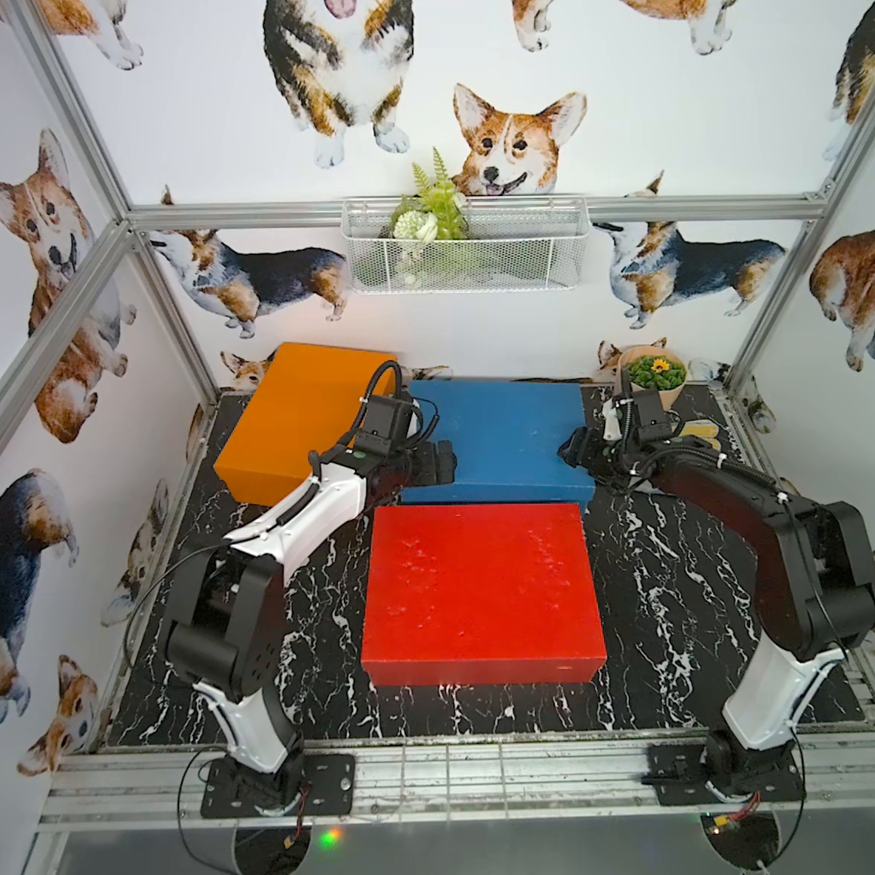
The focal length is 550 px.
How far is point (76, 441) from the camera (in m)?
0.809
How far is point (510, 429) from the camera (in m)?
1.018
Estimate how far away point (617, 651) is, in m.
0.872
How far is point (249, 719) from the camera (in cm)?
54.4
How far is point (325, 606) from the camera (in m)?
0.921
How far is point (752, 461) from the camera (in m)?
1.134
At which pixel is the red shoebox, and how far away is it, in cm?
(511, 594), 79.2 cm
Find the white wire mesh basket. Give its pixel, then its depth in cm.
(394, 244), 85.5 cm
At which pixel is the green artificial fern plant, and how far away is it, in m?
(434, 214), 0.840 m
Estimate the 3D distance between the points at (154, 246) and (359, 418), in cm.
58.1
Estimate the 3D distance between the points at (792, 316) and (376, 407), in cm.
87.5
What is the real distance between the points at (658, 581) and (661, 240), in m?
0.620
